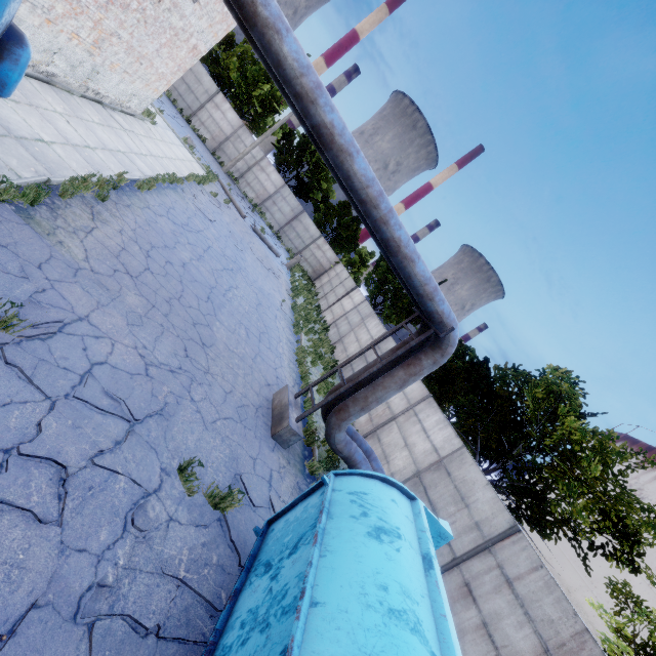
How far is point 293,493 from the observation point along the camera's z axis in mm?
7539

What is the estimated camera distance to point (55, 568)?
10.4 feet

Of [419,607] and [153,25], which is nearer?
[419,607]

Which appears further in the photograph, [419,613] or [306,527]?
[306,527]

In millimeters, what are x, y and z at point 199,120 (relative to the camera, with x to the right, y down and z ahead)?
(-10889, -17570, 27766)

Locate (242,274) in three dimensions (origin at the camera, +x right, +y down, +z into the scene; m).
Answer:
(-3.81, -2.40, 14.60)

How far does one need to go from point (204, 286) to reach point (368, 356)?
10.8m

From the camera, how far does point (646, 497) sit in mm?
54375

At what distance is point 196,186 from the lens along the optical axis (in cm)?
1703

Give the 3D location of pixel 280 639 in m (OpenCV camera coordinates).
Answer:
(-0.40, 2.60, 2.74)

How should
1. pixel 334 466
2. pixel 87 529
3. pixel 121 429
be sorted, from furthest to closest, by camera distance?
pixel 334 466, pixel 121 429, pixel 87 529

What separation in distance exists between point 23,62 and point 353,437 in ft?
32.5

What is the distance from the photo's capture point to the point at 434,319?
25.1 feet

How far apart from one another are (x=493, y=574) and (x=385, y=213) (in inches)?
356

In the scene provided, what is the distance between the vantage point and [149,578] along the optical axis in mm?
3795

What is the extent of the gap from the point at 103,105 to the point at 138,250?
8.35 metres

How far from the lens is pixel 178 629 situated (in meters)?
3.75

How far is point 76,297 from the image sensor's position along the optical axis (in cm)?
547

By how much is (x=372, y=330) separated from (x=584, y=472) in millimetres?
12080

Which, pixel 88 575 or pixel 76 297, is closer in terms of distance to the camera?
pixel 88 575

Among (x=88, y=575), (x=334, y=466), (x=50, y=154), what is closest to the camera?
(x=88, y=575)

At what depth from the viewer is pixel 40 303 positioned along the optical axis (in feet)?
15.8

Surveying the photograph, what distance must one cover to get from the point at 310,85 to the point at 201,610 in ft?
25.3
